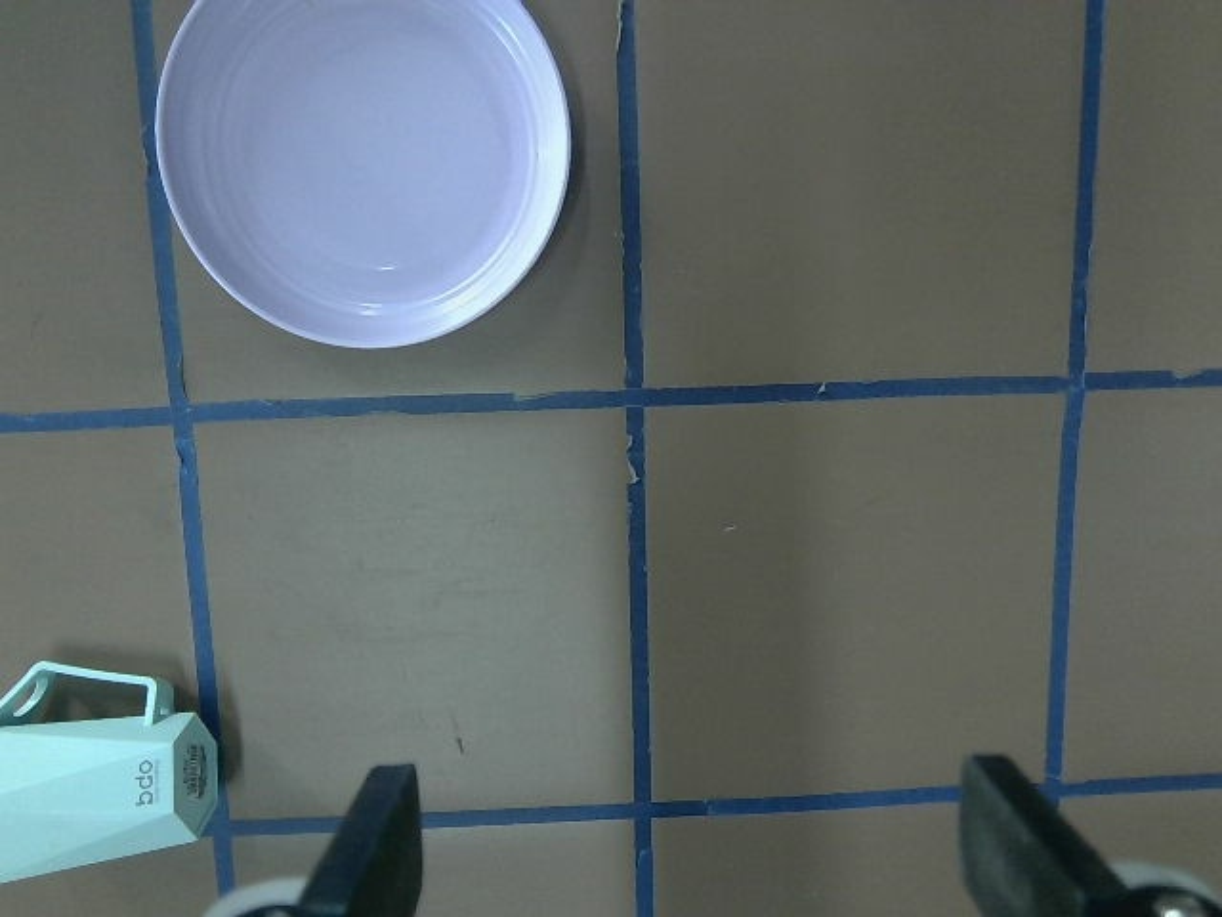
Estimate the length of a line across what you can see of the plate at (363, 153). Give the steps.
Physical span ~ 19.9 cm
Edge pixels: (161, 173), (568, 173)
Span in the image = 568 - 161 = 407 px
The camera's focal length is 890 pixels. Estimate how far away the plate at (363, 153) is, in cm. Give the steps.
Depth = focal length * physical span / span in the image = 890 * 19.9 / 407 = 43.5 cm
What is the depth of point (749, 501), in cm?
48.9
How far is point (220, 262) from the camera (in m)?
0.44
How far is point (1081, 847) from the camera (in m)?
0.12
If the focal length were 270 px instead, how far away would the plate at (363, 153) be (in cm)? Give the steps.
Depth = focal length * physical span / span in the image = 270 * 19.9 / 407 = 13.2 cm
